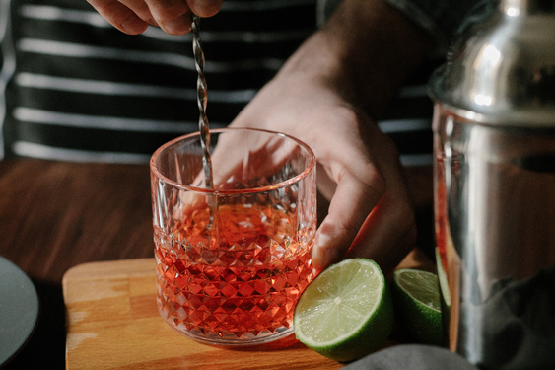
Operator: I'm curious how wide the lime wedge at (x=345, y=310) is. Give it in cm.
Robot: 5.0 cm
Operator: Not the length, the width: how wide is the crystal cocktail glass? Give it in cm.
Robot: 8.0 cm
